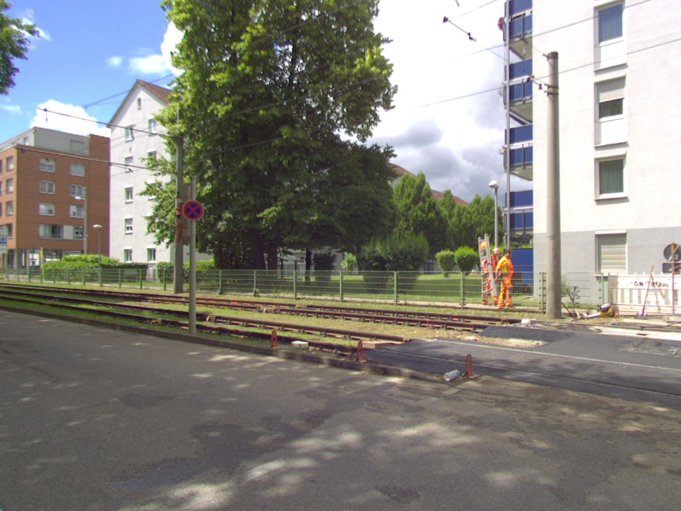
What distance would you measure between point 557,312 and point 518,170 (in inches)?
417

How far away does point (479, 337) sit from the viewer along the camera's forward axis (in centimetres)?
1000

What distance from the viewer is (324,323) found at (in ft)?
42.9

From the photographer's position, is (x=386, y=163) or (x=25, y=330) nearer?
(x=25, y=330)

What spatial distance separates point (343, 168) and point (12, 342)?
52.6ft

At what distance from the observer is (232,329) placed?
1111 centimetres

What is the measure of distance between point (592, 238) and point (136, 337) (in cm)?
1550

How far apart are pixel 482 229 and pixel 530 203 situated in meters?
55.2

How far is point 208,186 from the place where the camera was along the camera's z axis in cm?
2612

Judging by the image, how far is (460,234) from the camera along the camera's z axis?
6742 cm

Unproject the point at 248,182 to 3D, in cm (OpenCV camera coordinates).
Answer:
(-446, -346, 2475)

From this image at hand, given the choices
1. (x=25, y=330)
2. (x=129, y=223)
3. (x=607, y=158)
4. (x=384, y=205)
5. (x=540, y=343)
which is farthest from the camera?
(x=129, y=223)

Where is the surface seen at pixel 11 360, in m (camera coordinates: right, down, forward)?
(-4.86, 1.51, 7.72)

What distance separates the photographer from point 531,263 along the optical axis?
20.2 m

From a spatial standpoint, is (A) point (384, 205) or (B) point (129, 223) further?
(B) point (129, 223)

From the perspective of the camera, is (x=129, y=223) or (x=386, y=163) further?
(x=129, y=223)

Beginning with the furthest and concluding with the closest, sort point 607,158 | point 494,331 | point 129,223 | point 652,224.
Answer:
point 129,223 → point 607,158 → point 652,224 → point 494,331

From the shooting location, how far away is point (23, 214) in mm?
64901

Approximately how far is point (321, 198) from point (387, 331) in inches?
570

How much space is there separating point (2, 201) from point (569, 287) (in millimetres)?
74977

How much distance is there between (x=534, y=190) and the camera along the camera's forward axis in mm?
20386

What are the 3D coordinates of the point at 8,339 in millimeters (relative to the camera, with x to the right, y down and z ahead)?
(-6319, 1555, 9951)

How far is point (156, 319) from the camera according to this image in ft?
44.0
